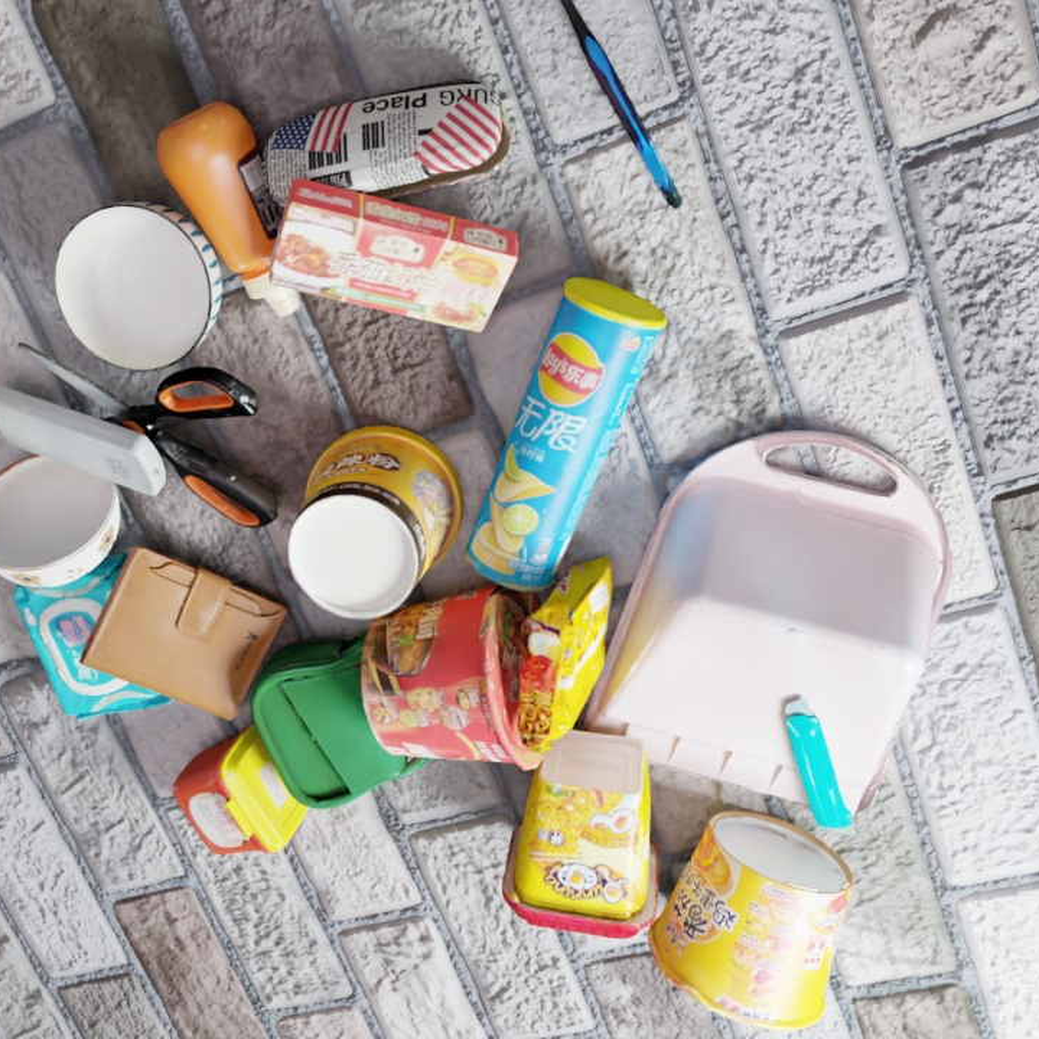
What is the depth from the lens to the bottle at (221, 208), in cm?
90.9
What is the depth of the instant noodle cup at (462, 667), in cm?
97.1
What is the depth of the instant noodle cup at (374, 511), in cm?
94.5
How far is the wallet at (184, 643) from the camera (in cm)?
103.1
